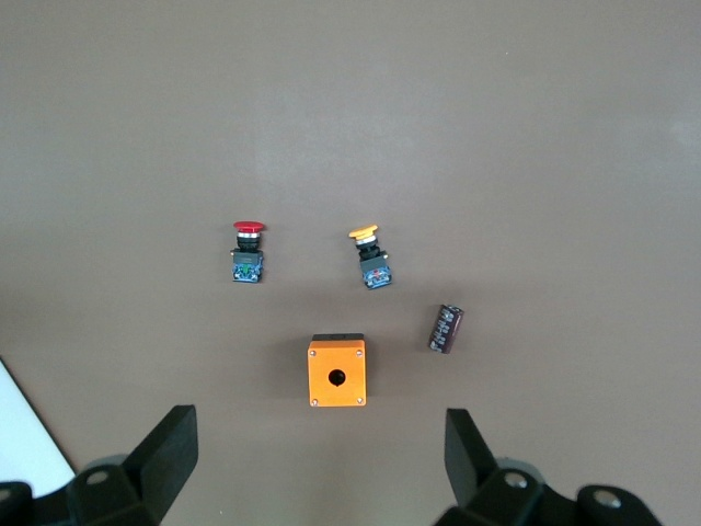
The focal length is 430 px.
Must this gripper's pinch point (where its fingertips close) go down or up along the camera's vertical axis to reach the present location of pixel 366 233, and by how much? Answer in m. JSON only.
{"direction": "up", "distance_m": 0.099}

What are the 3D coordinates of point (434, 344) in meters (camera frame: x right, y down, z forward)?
(0.109, 0.108, 0.572)

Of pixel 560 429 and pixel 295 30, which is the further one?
pixel 560 429

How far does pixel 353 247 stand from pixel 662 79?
0.45m

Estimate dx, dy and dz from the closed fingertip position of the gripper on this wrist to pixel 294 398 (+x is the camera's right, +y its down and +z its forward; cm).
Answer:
(-7.4, 13.2, 44.2)

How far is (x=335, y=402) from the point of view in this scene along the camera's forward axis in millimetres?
541

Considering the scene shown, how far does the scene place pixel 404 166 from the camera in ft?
1.83

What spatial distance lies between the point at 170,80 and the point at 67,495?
0.56 m

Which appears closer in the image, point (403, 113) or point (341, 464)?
point (403, 113)

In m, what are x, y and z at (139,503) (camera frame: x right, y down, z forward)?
(-0.053, 0.059, 0.103)

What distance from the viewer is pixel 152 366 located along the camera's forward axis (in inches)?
23.67

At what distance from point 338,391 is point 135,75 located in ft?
1.60

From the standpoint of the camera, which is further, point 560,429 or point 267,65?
point 560,429

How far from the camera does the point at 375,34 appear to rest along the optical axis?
1.758 ft

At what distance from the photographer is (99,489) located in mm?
102

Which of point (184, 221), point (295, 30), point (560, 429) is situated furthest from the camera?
point (560, 429)

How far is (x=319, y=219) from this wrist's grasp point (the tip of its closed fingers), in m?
0.42

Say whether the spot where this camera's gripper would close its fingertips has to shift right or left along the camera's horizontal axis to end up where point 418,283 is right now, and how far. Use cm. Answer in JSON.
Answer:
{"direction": "right", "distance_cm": 10.1}

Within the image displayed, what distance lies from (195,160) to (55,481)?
506 millimetres

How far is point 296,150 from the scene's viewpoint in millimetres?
558

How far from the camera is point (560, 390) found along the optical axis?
60.1 cm

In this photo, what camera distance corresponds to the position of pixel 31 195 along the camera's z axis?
0.57m

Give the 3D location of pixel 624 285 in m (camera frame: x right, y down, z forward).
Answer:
(0.374, 0.029, 0.579)

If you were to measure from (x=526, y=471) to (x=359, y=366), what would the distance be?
0.44 meters

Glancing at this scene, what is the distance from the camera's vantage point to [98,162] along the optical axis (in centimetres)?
56.2

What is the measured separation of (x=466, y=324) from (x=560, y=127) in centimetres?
28.9

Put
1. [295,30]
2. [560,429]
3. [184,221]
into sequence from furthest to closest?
[560,429]
[184,221]
[295,30]
